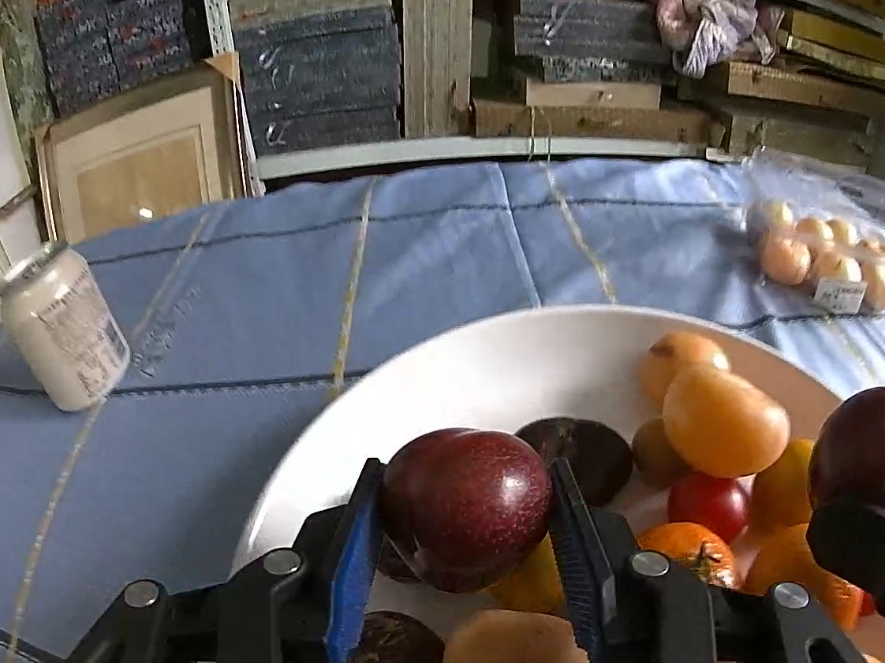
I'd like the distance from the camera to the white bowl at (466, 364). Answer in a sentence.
Along the camera's viewing axis, the white bowl at (466, 364) is 20.5cm out.
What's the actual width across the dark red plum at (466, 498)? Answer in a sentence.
The dark red plum at (466, 498) has a width of 3.9cm.
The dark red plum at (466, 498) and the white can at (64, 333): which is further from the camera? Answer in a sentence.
Ranking the dark red plum at (466, 498) and the white can at (64, 333) by depth, the farther comes out as the white can.
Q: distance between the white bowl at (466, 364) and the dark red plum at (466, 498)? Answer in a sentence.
The white bowl at (466, 364) and the dark red plum at (466, 498) are 11.2cm apart.
